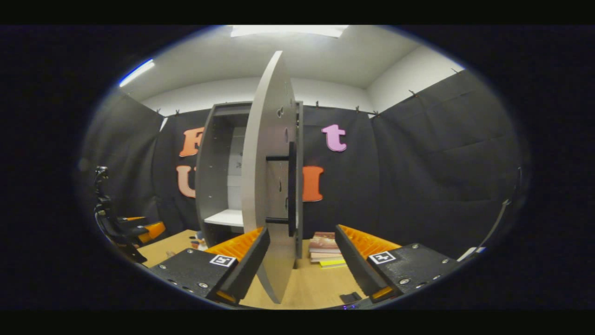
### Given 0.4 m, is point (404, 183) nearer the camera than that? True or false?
False

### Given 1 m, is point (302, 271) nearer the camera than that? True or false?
True

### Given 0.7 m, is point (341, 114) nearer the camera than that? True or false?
False

